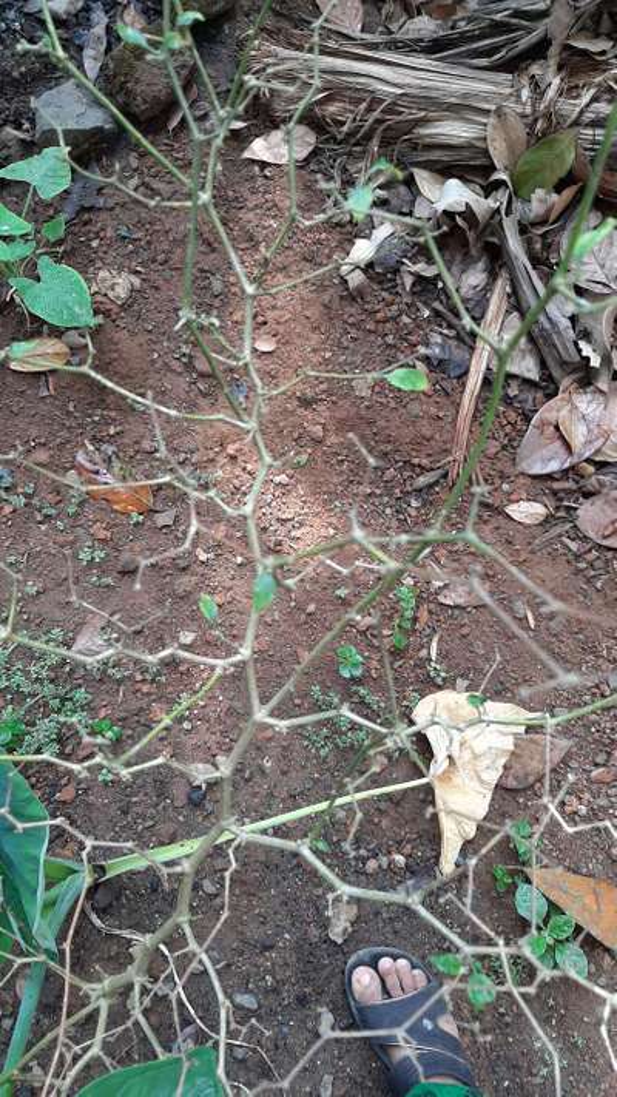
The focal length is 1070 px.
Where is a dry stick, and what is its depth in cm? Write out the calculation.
Position in the image: (477, 375)
Opposite edges: (449, 485), (503, 272)
Size in pixels = sqrt((503 - 449)^2 + (485 - 272)^2) = 220 px
Physical size ≈ 29.0 cm
Distance = focal length * physical size / size in pixels = 1070 * 29.0 / 220 = 141.0 cm
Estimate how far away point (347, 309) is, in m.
1.424
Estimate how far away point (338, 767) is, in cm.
125.3
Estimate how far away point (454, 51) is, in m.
1.451
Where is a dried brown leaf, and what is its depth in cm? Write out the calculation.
Position in the image: (279, 145)
Opposite edges: (242, 155), (316, 138)
Size in pixels = sqrt((316 - 242)^2 + (155 - 138)^2) = 76 px
Physical size ≈ 10.3 cm
Distance = focal length * physical size / size in pixels = 1070 * 10.3 / 76 = 145.0 cm
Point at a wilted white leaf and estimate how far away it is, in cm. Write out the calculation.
Position in the image: (465, 759)
Opposite edges: (448, 875), (472, 695)
Size in pixels = sqrt((472 - 448)^2 + (875 - 695)^2) = 182 px
Physical size ≈ 21.3 cm
Distance = focal length * physical size / size in pixels = 1070 * 21.3 / 182 = 125.2 cm
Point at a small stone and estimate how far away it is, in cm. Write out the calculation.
Position in the image: (71, 118)
Opposite edges: (34, 104), (114, 135)
Size in pixels = sqrt((114 - 34)^2 + (135 - 104)^2) = 86 px
Physical size ≈ 11.4 cm
Distance = focal length * physical size / size in pixels = 1070 * 11.4 / 86 = 141.8 cm
